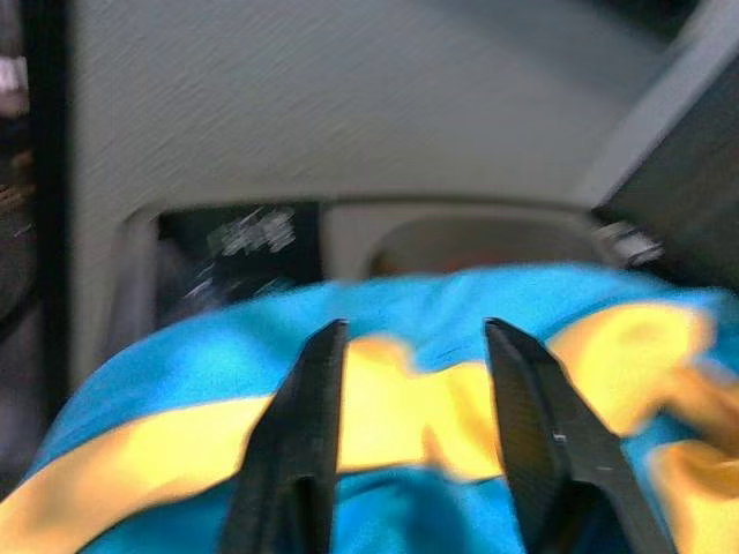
Question: please estimate depth for the spot at <404, 57>
Answer: 45.6 centimeters

Question: The spot at <39, 522> is how far from the camera?
Answer: 10.6 centimeters

Question: which one closer to camera, the spot at <233, 98> or the spot at <134, 358>?
Answer: the spot at <134, 358>

